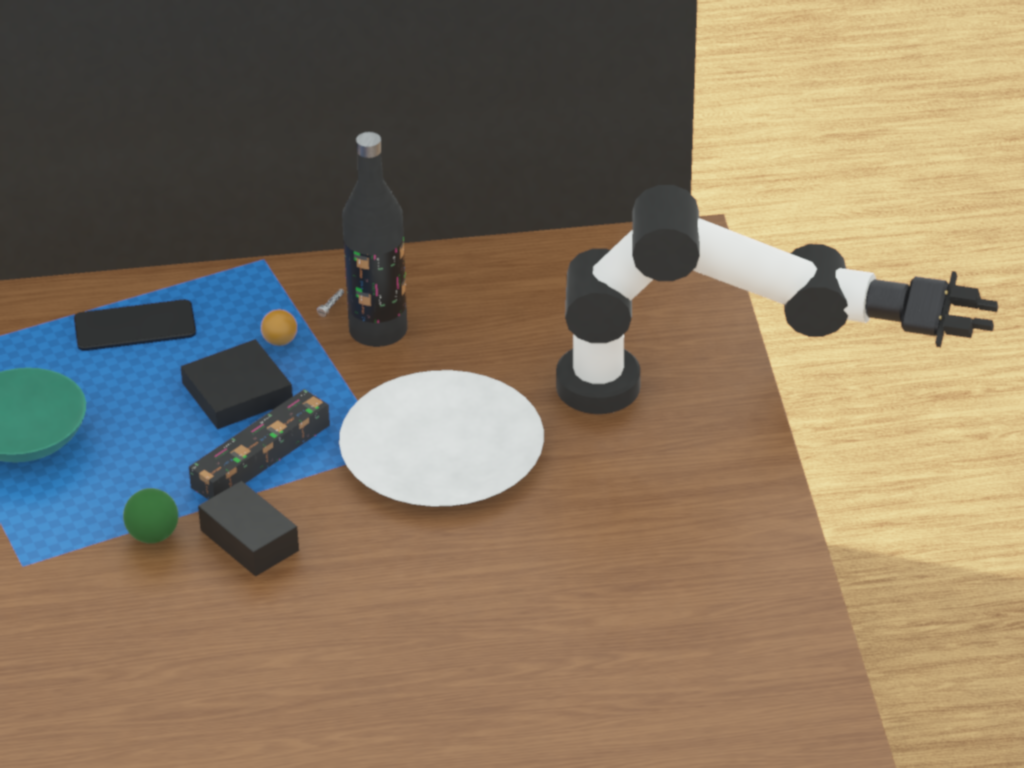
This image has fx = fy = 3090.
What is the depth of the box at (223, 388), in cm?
384.5
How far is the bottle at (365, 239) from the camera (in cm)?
387.6
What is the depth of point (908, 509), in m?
4.955
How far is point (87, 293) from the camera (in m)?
4.057
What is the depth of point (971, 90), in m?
5.835
